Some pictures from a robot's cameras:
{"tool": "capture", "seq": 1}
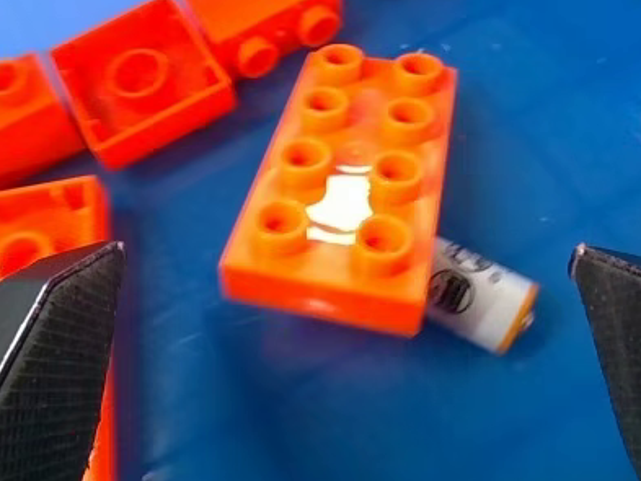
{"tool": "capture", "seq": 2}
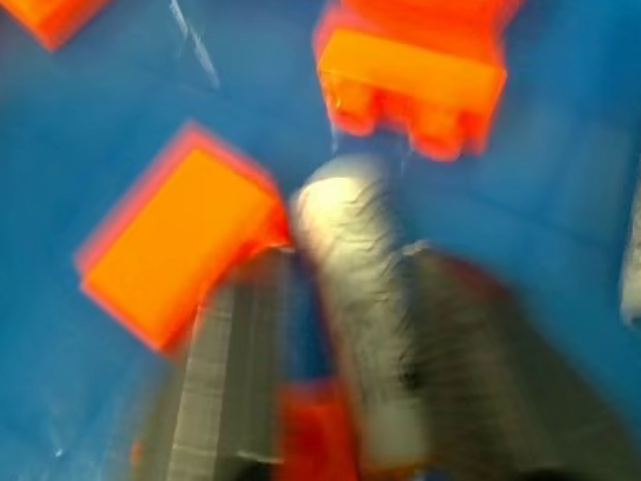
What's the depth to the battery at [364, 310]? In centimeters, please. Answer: 10.1 cm.
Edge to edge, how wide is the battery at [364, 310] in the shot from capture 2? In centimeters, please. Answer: 1.3 cm.
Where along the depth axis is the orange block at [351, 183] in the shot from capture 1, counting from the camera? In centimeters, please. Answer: 11.5 cm.
